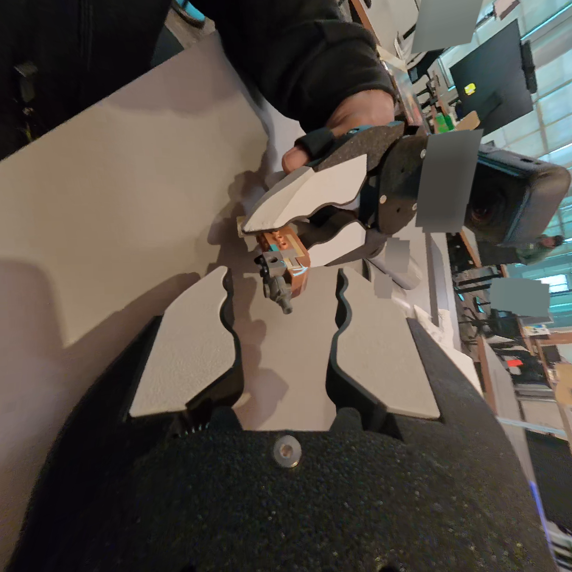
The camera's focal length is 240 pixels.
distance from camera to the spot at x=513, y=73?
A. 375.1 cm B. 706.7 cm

A.

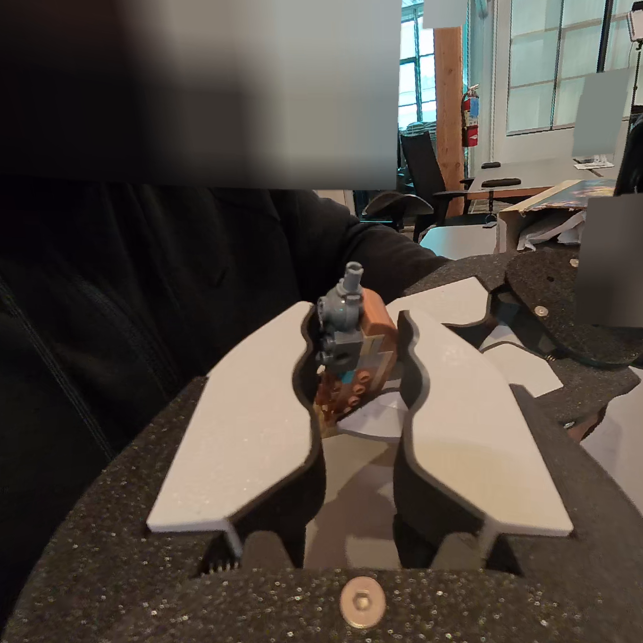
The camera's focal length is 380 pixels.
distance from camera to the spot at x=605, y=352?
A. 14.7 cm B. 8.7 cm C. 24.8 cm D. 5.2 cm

A.

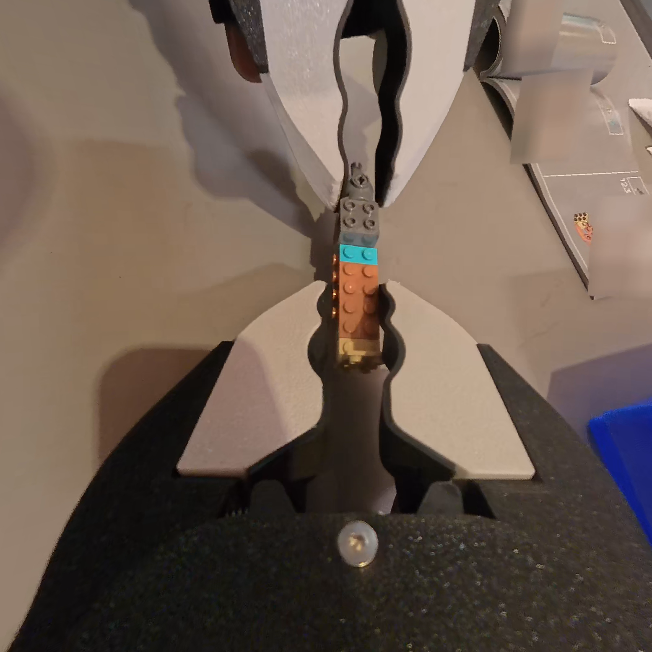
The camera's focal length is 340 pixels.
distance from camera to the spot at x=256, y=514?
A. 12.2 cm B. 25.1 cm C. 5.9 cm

C.

